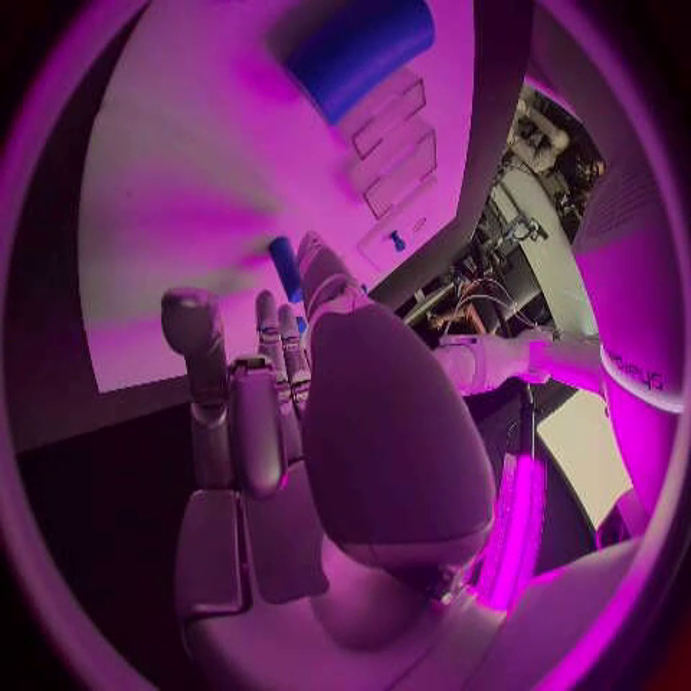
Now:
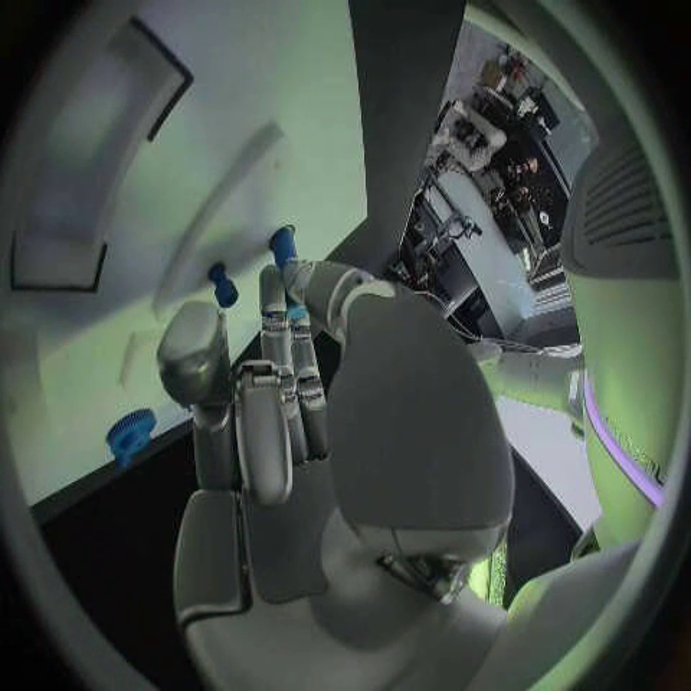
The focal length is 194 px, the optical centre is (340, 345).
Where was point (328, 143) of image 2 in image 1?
[448, 181]
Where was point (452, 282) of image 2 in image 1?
[516, 284]
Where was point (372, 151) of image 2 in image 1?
[464, 183]
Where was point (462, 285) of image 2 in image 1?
[526, 288]
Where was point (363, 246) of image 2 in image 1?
[447, 239]
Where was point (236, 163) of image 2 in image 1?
[419, 189]
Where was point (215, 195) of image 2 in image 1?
[408, 200]
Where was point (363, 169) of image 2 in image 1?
[459, 192]
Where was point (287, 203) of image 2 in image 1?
[426, 208]
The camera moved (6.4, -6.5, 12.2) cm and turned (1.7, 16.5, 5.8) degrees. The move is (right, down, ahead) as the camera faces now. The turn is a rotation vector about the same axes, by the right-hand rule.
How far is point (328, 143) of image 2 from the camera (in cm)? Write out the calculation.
In image 1: (448, 181)
Lens distortion: too large to triangulate
Depth by eye ~ 9.3 cm
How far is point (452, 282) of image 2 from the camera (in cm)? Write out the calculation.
In image 1: (516, 284)
Lens distortion: too large to triangulate
Depth by eye ~ 123.7 cm
